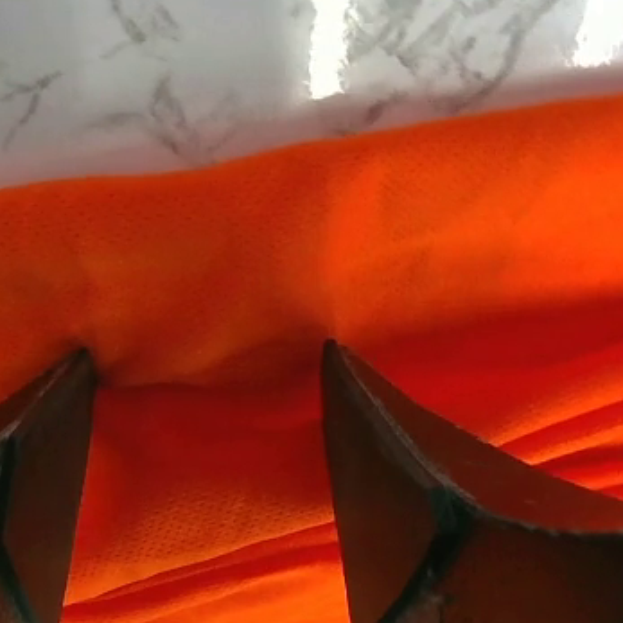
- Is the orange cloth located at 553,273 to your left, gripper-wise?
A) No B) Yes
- A
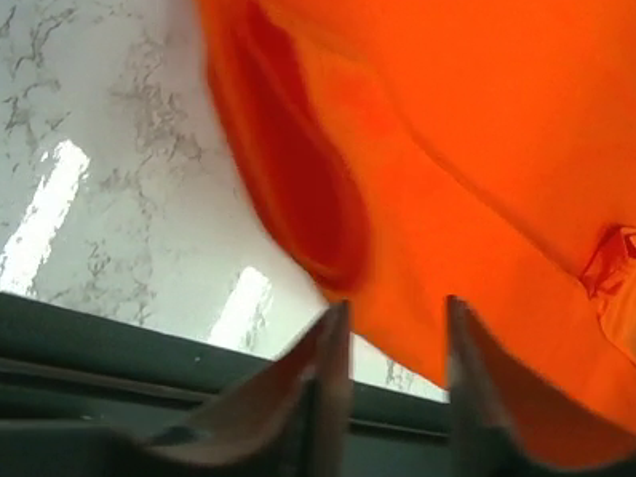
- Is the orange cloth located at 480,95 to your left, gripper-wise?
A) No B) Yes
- A
